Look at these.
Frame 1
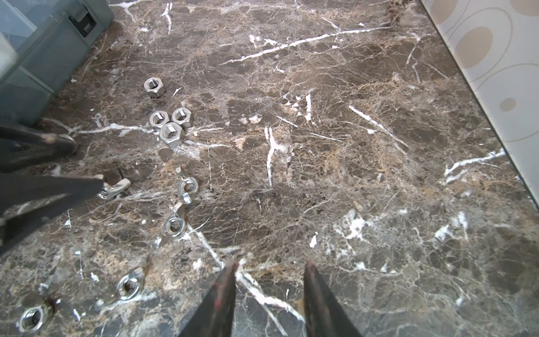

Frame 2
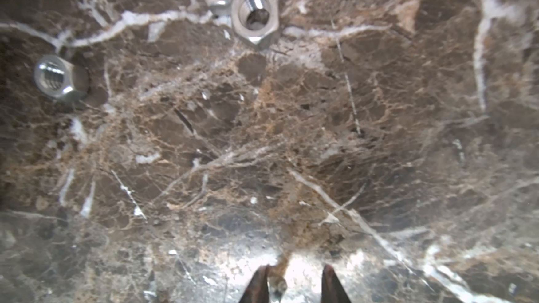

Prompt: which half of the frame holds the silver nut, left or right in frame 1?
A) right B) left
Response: B

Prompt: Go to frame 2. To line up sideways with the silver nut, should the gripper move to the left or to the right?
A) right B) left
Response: B

